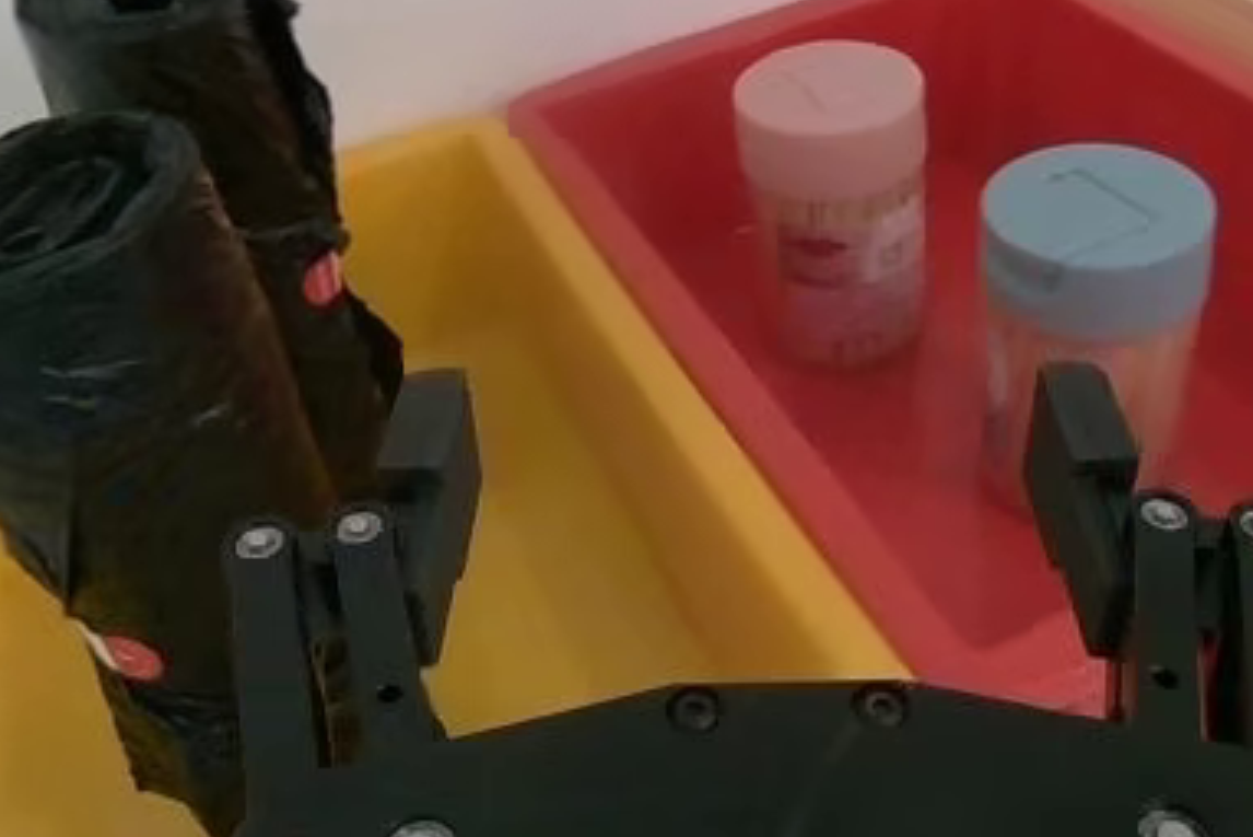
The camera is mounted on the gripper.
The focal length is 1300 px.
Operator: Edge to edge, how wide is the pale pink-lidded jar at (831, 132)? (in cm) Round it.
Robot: approx. 4 cm
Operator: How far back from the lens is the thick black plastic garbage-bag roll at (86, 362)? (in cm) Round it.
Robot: approx. 16 cm
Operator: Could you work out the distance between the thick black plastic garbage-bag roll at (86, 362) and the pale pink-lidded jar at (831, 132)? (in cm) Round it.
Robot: approx. 20 cm
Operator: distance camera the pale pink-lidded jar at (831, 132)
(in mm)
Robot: approx. 321 mm
